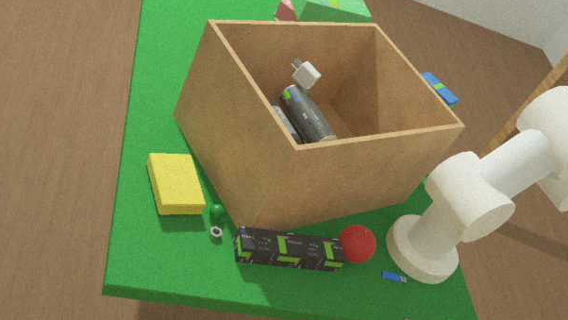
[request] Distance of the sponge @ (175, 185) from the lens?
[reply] About 39.6 inches.
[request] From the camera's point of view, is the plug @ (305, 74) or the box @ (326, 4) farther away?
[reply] The box.
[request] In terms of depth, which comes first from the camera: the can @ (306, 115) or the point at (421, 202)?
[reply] The can @ (306, 115).
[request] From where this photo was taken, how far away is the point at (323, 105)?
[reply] About 54.5 inches.
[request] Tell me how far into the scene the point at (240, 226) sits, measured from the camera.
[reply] About 40.5 inches.
